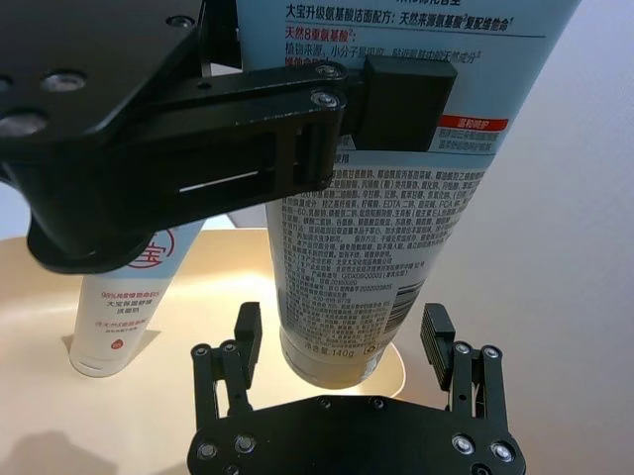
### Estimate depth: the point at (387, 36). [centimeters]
8.1 centimeters.

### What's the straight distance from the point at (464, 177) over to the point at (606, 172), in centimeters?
27.0 centimeters.

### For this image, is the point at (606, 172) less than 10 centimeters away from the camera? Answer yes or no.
No.

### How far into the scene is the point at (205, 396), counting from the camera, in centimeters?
13.1 centimeters.

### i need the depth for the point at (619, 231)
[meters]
0.296 meters.

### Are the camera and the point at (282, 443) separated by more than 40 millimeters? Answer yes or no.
Yes.

